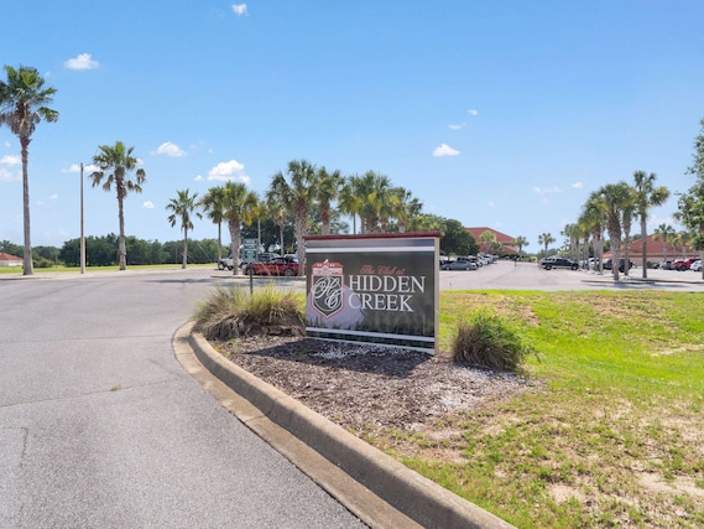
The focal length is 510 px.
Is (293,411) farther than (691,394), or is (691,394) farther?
(691,394)

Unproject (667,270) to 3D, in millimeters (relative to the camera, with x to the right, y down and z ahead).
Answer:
(42678, 846, 68462)

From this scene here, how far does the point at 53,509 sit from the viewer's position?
11.2ft

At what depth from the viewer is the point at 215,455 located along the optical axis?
431 centimetres

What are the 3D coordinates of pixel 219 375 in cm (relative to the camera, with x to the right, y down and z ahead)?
(-178, 150, 690)

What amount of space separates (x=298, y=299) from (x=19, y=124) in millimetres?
33208

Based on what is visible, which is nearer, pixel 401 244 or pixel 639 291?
pixel 401 244

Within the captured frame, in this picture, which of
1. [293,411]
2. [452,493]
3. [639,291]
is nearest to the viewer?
[452,493]

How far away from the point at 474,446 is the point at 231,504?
6.30 ft

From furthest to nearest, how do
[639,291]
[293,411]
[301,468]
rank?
[639,291] → [293,411] → [301,468]

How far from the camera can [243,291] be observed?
10536 mm

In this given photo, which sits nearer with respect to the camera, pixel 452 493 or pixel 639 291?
pixel 452 493

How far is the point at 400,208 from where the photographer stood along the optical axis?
51711mm

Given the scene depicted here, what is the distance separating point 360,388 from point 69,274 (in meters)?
39.5

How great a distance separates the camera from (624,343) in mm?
12722

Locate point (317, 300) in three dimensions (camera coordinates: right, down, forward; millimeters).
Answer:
(-586, 608, 8651)

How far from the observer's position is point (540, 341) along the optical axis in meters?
12.2

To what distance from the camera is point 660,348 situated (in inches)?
497

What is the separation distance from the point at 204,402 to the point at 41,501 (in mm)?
2334

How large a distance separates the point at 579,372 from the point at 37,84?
38844 millimetres

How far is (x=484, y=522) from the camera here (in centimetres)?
293

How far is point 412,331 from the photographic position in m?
7.56

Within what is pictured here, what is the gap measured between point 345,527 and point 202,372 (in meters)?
4.48
